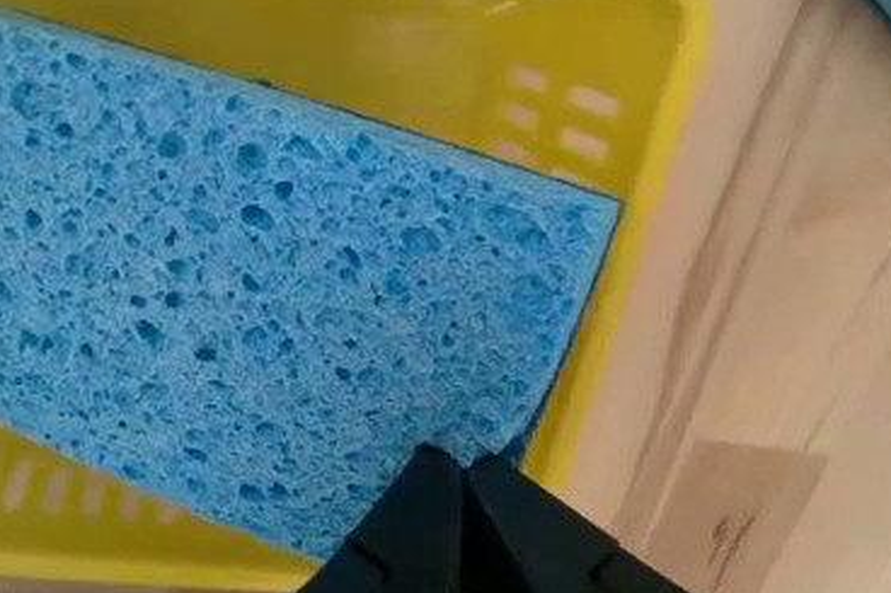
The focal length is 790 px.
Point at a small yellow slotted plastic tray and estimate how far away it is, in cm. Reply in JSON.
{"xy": [495, 35], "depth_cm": 15.4}
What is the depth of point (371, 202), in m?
0.100
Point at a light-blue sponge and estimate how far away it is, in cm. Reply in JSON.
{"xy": [248, 291], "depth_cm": 10.8}
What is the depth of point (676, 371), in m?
0.205
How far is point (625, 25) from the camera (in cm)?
11.9
